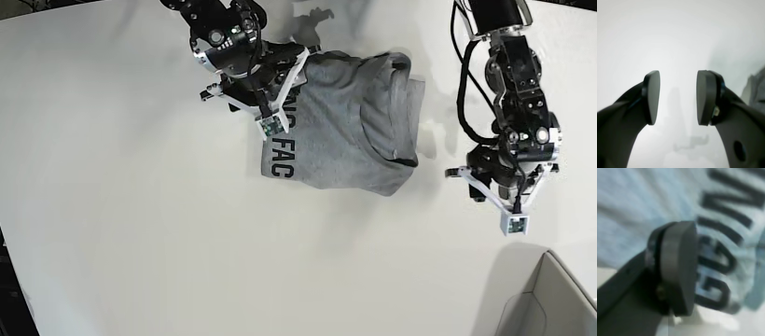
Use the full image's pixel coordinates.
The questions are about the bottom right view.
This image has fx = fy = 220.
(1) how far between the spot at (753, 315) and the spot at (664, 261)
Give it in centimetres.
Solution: 8.6 cm
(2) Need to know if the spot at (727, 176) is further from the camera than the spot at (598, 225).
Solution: no
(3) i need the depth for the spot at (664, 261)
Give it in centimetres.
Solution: 8.3 cm
